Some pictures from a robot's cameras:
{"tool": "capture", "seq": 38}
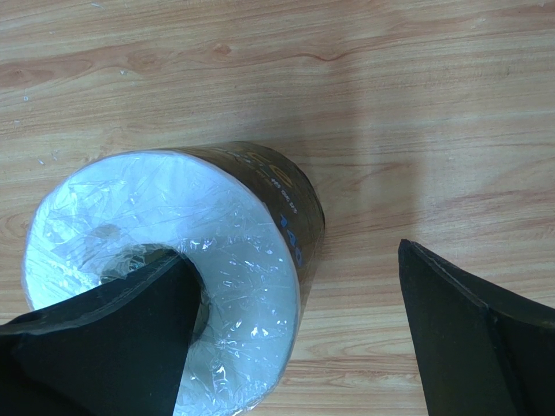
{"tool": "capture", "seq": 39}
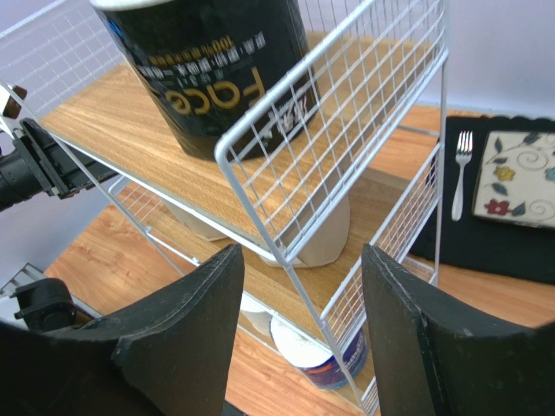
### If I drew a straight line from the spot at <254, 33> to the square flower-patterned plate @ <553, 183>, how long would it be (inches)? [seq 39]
24.0

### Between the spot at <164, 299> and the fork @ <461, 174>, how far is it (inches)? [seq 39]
26.8

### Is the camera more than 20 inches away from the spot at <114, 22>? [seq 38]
no

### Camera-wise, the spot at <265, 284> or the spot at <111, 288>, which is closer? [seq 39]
spot at <265, 284>

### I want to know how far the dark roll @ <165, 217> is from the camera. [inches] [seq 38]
4.6

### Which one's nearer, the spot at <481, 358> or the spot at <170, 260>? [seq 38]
spot at <481, 358>

